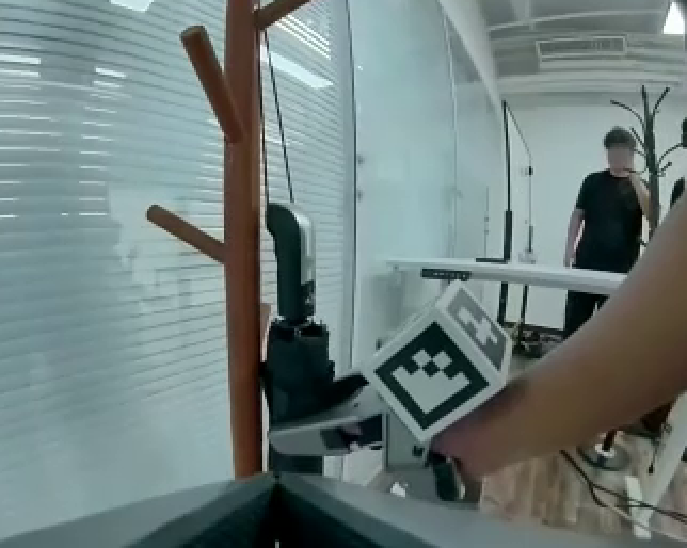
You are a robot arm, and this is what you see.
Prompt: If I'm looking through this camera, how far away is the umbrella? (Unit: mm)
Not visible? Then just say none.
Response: 265 millimetres

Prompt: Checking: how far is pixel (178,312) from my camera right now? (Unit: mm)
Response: 473 millimetres

